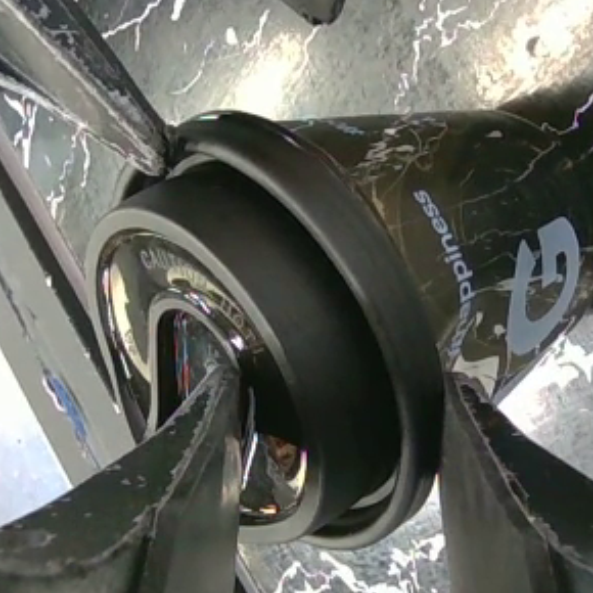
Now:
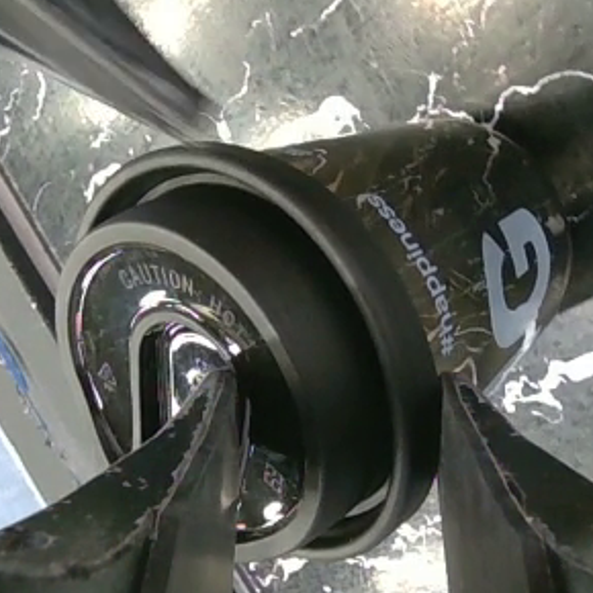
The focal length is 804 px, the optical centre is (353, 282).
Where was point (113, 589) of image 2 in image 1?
on the gripper
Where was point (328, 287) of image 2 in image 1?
moved
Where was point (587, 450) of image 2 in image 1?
hidden
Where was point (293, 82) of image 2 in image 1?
hidden
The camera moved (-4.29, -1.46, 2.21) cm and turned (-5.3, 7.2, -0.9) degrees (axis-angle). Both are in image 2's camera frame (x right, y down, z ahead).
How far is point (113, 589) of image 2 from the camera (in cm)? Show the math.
Match in image 1: it moves with the camera, so can't triangulate
Estimated depth ≈ 6.0 cm
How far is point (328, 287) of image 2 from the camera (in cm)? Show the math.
Match in image 1: it moved, so can't triangulate
Estimated depth ≈ 13.5 cm
